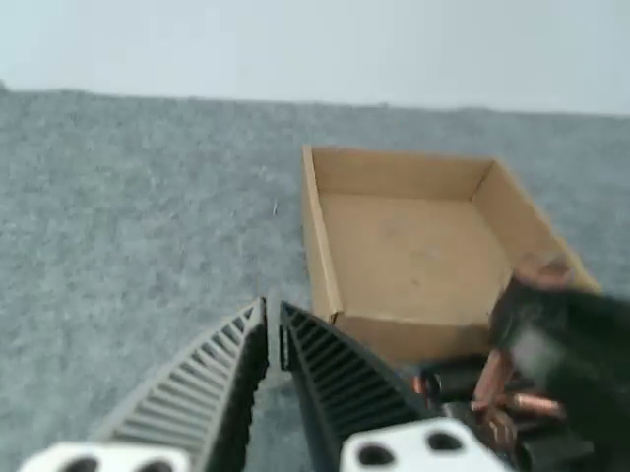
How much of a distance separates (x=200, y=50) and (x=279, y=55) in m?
0.07

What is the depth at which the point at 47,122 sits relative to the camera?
29.6 centimetres

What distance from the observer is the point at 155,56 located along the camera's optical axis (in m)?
0.40

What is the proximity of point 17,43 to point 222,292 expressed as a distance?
30.6 centimetres

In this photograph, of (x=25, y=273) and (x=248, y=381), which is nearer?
(x=248, y=381)

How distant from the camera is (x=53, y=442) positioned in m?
0.17

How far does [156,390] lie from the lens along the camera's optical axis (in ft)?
0.29

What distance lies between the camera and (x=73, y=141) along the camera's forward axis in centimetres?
28.6

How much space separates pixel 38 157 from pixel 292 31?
241 millimetres

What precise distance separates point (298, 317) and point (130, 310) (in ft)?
0.40

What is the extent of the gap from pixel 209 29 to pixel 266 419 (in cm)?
33.7

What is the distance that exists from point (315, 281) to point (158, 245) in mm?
86

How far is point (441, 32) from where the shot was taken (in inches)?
16.84

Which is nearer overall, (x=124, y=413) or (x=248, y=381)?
(x=124, y=413)

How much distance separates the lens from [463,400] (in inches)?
8.08

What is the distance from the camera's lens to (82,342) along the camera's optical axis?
197 mm

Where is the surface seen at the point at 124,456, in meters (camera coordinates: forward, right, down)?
(0.070, -0.030, 0.034)

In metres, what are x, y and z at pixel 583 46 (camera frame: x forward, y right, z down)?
(0.467, 0.283, -0.204)

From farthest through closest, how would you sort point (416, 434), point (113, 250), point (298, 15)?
point (298, 15) → point (113, 250) → point (416, 434)

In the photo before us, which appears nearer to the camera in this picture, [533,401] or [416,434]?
[416,434]

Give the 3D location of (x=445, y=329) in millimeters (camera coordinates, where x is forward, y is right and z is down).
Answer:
(206, 61, 42)

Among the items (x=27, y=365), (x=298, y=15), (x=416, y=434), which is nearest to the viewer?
(x=416, y=434)

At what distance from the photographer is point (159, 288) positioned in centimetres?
22.2
